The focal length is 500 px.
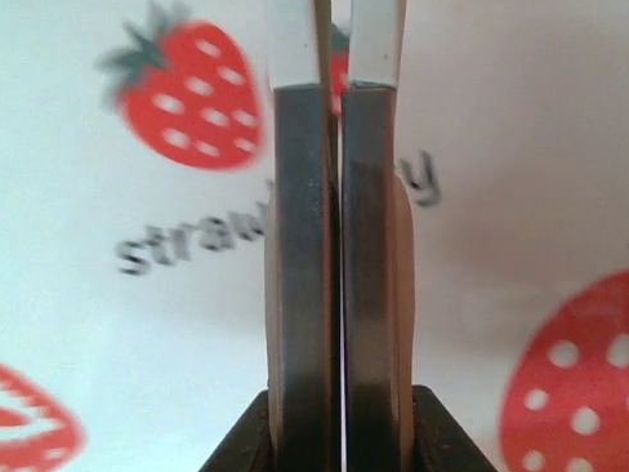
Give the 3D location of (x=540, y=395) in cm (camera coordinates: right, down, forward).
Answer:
(6.7, 4.7, 14.6)

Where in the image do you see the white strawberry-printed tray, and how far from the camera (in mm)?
(84, 317), 172 mm

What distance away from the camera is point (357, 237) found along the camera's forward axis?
0.073m

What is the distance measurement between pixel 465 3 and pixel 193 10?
3.55 inches

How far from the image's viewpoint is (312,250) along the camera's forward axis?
73 millimetres

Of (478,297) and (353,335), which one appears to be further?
(478,297)

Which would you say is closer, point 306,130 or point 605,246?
point 306,130

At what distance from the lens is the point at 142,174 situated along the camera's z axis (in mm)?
172

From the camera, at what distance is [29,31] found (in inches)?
7.20

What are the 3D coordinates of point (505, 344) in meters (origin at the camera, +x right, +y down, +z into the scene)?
(0.058, 0.033, 0.148)

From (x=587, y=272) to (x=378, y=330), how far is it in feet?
0.338

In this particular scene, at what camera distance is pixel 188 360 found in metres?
0.165

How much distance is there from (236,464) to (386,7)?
2.62 inches

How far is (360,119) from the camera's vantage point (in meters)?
0.074

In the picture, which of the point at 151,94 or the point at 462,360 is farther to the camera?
the point at 151,94

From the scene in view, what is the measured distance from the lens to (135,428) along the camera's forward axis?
6.53 inches

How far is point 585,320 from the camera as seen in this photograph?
14.5 centimetres

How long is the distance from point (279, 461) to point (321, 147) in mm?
46
